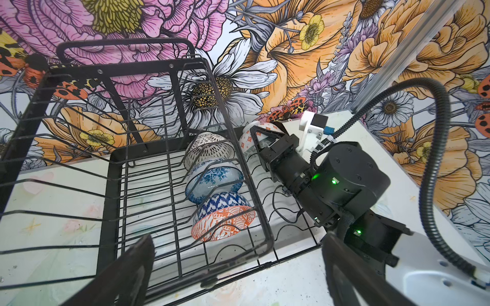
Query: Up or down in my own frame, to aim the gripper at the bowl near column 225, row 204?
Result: down
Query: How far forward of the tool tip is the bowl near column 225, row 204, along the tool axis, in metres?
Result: ~0.147 metres
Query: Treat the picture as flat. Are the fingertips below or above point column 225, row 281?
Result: above
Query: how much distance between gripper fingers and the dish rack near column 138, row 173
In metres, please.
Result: ~0.399 metres
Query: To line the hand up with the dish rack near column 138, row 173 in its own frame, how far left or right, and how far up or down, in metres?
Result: left: 0.236 metres and down: 0.150 metres
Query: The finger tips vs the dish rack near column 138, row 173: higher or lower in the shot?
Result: lower
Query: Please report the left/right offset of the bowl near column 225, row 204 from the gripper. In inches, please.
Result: left: 0.7 inches
